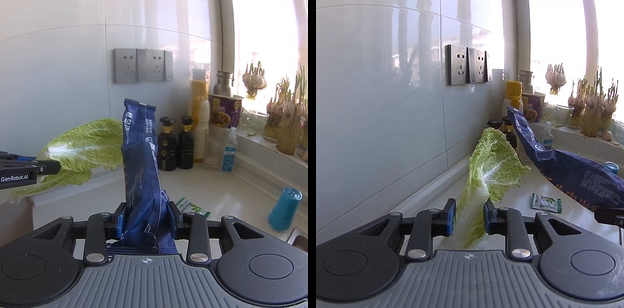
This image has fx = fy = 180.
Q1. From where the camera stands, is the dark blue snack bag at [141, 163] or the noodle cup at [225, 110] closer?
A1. the dark blue snack bag

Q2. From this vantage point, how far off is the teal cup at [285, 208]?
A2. ~28.7 cm

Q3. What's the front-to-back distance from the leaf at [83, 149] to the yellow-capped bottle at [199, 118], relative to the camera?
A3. ~25.1 cm

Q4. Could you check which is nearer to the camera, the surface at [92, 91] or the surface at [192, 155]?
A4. the surface at [92, 91]

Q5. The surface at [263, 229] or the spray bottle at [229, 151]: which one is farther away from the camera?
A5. the spray bottle at [229, 151]

